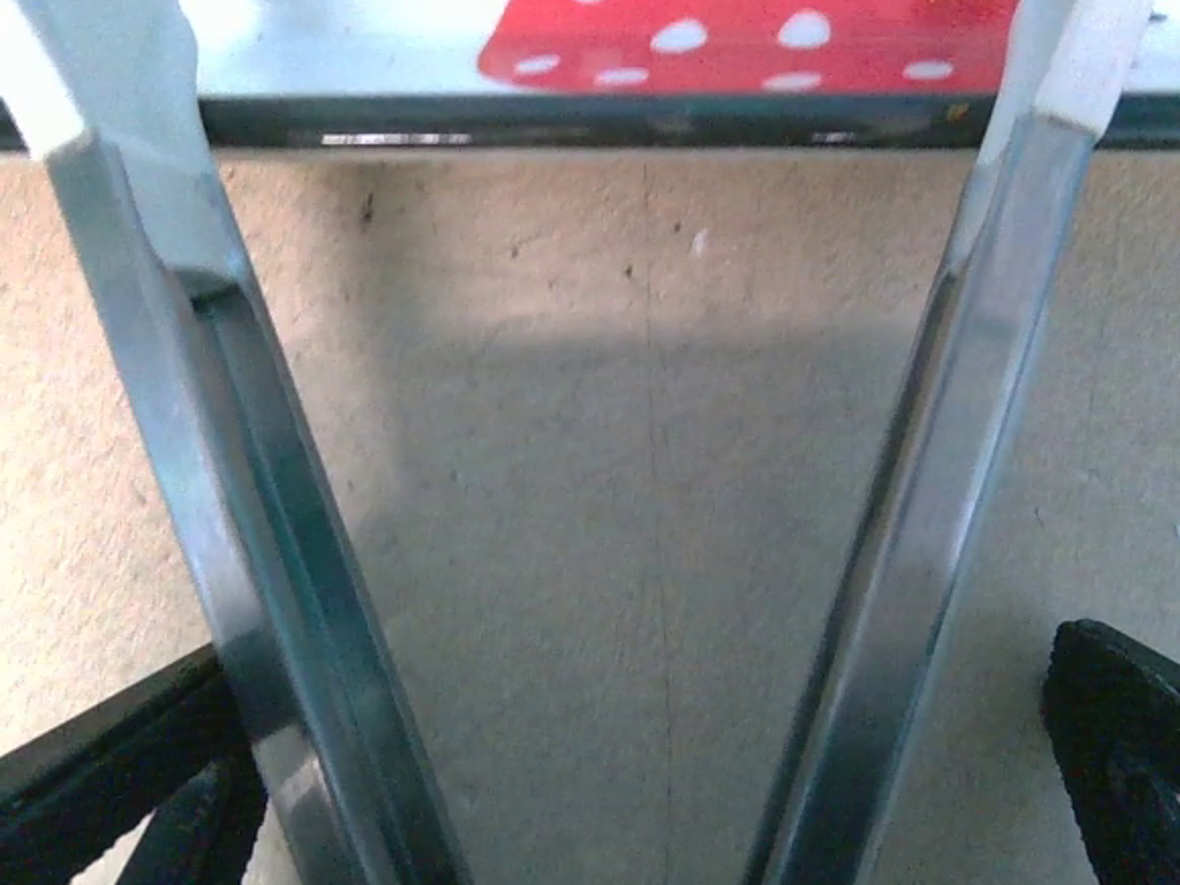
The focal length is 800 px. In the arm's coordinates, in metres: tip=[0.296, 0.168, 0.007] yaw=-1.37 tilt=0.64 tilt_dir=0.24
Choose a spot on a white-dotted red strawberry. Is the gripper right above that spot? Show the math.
White-dotted red strawberry: at (634, 3)
Spot straight below the gripper: (663, 665)
Error right in the image ≈ -0.003 m
Error up in the image ≈ 0.086 m
Image right, in the arm's axes = (cos(yaw), sin(yaw)) = (cos(-1.37), sin(-1.37)) = (0.199, -0.980)
Image up, in the arm's axes = (-sin(yaw), cos(yaw)) = (0.980, 0.199)
Move = error right × image right + error up × image up = -0.003 × (0.199, -0.980) + 0.086 × (0.980, 0.199) = (0.084, 0.020) m
Goal = tip + move = (0.296, 0.168) + (0.084, 0.020) = (0.380, 0.188) m
Length of the move = √(0.084² + 0.020²) = 0.086 m
Lined up (within 0.02 m)? 0.086 ≥ 0.02, so no
